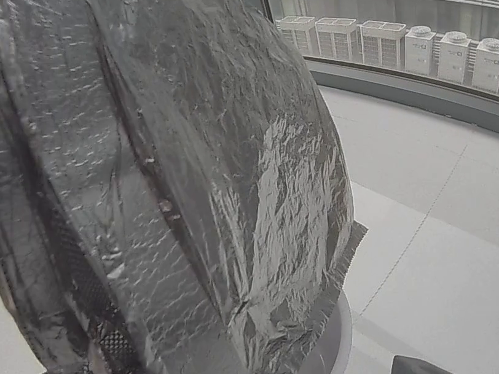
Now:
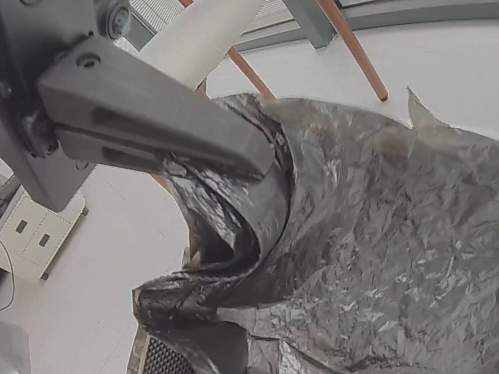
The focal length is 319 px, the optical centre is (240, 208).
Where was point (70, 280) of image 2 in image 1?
out of view
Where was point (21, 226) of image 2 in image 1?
out of view
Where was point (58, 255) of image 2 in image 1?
out of view
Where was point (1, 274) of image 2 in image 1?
out of view
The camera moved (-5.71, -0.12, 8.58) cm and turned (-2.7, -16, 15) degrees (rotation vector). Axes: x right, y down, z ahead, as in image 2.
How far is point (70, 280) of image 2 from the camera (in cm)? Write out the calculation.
Same point in image 1: out of view, so can't triangulate
Estimated depth ~ 146.5 cm
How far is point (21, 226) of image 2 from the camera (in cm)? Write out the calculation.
Same point in image 1: out of view, so can't triangulate
Estimated depth ~ 154.8 cm
